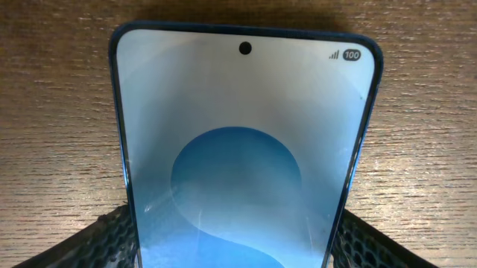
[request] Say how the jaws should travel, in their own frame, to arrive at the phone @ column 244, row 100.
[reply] right 0.1 in / up 2.0 in / back 0.2 in
